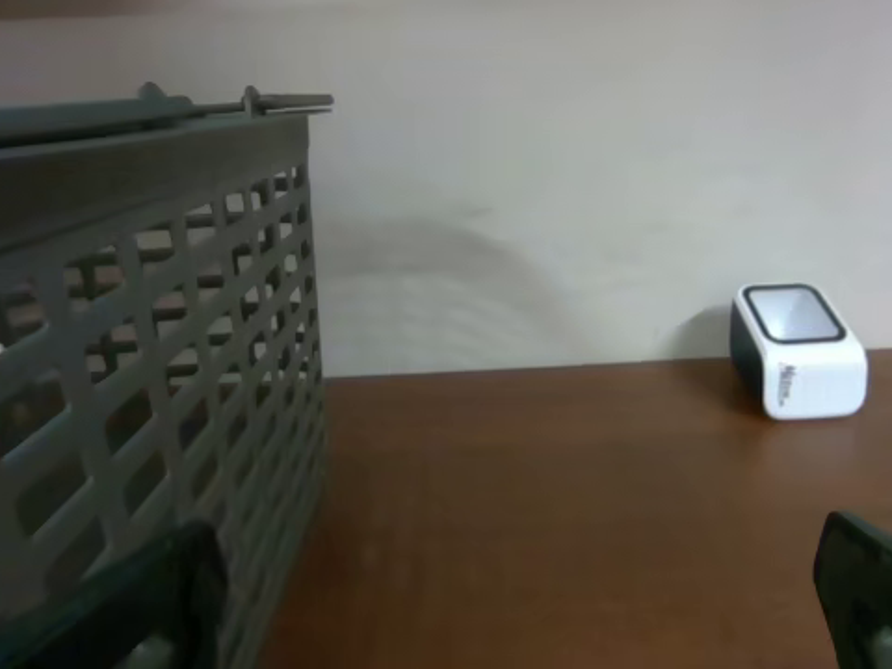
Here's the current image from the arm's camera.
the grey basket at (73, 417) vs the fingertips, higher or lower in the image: higher
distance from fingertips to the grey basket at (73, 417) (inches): 5.3
